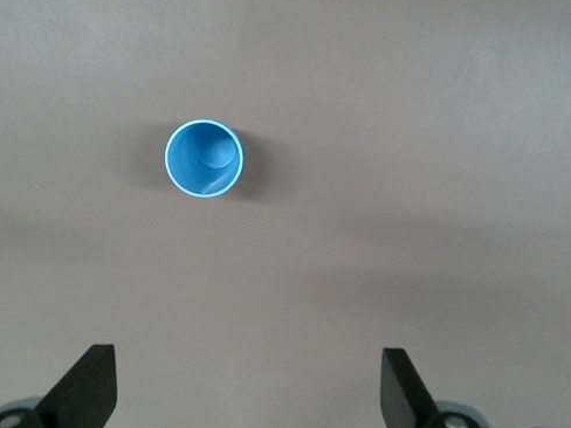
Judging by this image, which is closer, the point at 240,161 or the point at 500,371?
the point at 240,161

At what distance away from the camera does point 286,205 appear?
1.896ft

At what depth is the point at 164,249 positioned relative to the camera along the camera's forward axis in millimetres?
589

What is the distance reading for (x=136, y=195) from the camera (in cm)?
57.0

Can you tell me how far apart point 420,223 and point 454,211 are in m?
0.046

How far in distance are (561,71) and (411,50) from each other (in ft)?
0.616

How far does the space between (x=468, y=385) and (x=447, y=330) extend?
0.094m

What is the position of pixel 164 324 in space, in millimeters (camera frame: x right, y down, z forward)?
(-163, 148, 615)

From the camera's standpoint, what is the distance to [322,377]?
64.1cm

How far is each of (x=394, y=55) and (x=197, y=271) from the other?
36.8 cm

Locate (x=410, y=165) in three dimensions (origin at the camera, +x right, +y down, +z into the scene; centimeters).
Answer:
(15.7, -6.2, 56.8)

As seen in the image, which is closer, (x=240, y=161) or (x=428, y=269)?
(x=240, y=161)

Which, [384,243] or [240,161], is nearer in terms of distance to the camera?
[240,161]

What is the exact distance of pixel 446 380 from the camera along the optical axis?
2.124ft

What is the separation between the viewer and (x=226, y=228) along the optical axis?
584 mm

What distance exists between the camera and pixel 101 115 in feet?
1.782

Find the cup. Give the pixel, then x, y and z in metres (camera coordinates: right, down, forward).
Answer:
[204, 157], at (-0.100, -0.070, 0.553)

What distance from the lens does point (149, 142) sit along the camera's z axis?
55.3 cm
